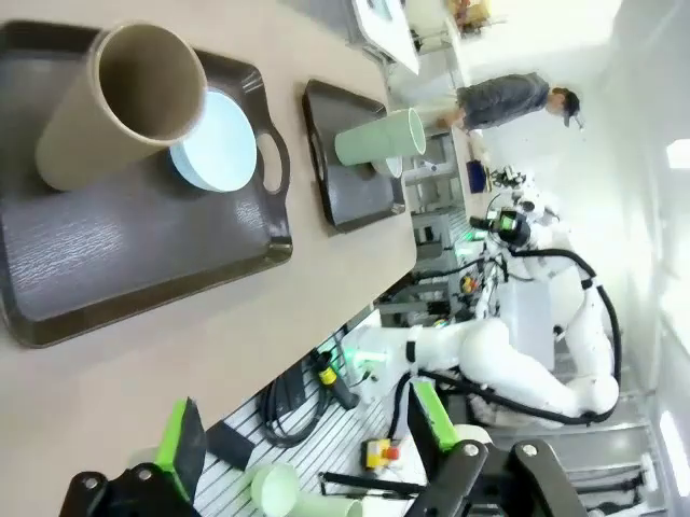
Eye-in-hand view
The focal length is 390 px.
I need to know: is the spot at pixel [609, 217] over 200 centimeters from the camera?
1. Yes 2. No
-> 1. Yes
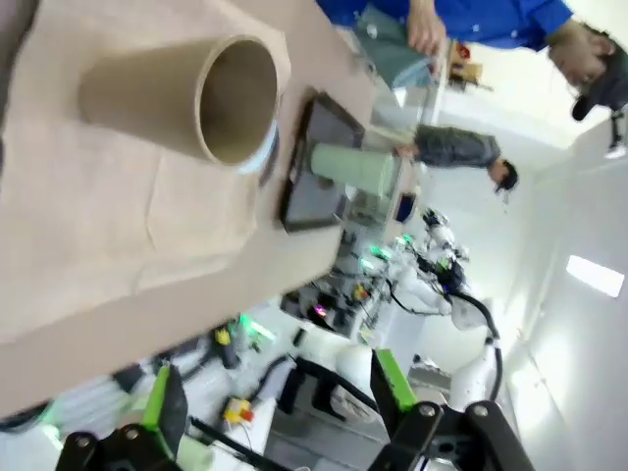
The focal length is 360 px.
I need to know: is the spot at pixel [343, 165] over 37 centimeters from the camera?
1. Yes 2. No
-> 1. Yes
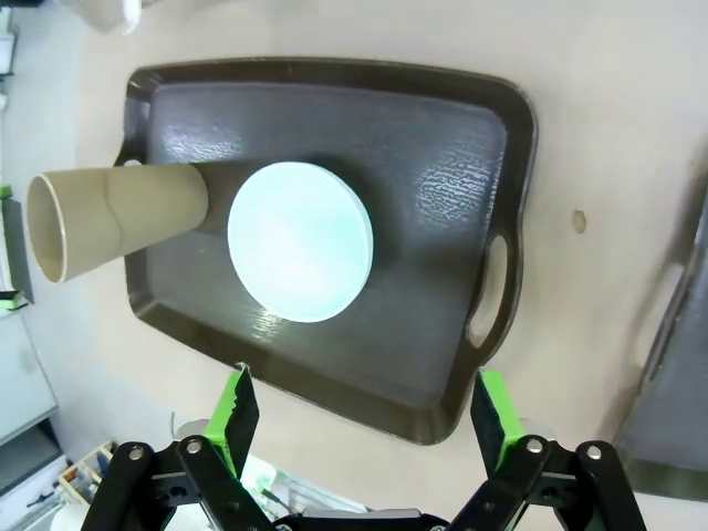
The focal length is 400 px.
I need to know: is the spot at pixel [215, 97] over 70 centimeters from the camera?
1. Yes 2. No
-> 2. No
